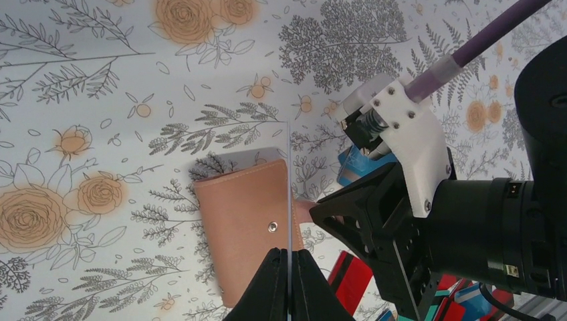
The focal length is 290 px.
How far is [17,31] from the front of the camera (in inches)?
6.80

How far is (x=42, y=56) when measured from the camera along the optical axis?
179 mm

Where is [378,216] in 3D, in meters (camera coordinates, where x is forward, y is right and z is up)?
(0.166, 0.054, -0.033)

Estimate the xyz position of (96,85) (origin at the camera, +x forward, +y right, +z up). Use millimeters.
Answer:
(192, -126, 49)

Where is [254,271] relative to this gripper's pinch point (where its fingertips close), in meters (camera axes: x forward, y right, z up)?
(0.137, -0.026, -0.055)

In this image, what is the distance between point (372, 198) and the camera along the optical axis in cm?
17.5

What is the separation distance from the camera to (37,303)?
187 millimetres

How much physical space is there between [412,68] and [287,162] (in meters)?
0.183

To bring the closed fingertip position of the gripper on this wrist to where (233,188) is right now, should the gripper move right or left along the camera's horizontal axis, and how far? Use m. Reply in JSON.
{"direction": "left", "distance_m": 0.041}

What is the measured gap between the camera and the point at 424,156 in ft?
0.526

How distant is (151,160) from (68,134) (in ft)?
0.173

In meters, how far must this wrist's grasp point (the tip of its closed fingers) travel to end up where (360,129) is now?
0.093

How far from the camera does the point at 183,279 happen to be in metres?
0.227

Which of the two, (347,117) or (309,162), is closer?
(347,117)

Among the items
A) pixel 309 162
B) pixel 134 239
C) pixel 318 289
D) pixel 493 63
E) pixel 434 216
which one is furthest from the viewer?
pixel 493 63

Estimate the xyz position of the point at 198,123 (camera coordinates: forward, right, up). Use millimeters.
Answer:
(223, -66, 28)

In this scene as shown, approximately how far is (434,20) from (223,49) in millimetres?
249

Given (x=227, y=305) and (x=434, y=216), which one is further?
(x=227, y=305)

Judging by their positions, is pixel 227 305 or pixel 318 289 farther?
pixel 227 305

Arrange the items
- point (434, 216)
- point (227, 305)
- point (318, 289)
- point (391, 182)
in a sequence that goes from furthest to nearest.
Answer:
point (227, 305) > point (391, 182) > point (434, 216) > point (318, 289)

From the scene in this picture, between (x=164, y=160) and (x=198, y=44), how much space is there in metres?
0.091

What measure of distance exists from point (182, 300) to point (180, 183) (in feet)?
0.307

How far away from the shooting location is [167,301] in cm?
22.3

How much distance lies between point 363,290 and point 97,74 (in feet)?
1.021

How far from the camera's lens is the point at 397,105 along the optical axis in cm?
15.6

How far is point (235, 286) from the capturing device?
22.6 centimetres

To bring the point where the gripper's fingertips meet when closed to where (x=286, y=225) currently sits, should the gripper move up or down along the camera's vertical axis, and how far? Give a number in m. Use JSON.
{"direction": "down", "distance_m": 0.021}
